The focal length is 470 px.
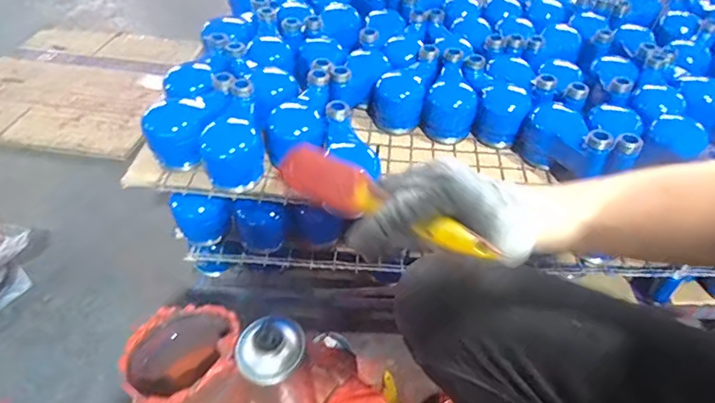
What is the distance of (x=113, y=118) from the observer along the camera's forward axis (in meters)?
1.38

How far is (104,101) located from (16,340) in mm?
798

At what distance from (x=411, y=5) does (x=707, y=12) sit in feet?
2.07

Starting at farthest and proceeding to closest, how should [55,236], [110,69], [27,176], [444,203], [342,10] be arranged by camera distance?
[110,69]
[27,176]
[55,236]
[342,10]
[444,203]

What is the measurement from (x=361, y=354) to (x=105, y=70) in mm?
1294

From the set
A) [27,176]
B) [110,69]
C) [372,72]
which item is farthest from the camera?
[110,69]

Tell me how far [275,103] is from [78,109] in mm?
1013

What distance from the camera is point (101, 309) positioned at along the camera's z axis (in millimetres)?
978

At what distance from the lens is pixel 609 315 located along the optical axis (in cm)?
44.8

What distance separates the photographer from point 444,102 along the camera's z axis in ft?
2.52

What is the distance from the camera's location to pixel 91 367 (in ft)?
2.92

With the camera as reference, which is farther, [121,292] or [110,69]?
[110,69]

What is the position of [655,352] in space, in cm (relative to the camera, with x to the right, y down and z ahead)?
(27.4, 13.9, 42.0)

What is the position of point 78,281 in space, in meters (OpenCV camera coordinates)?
(-0.574, 0.166, 1.009)

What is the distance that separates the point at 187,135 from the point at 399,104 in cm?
33.1

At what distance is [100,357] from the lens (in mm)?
907

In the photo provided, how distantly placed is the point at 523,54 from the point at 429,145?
250 millimetres

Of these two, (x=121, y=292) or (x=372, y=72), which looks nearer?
(x=372, y=72)

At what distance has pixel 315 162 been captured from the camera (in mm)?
353

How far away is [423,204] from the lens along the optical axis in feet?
1.07

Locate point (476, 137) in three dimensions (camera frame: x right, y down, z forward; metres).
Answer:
(0.206, -0.110, 0.806)

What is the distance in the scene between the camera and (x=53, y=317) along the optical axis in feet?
3.13

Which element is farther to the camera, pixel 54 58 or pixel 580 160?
pixel 54 58
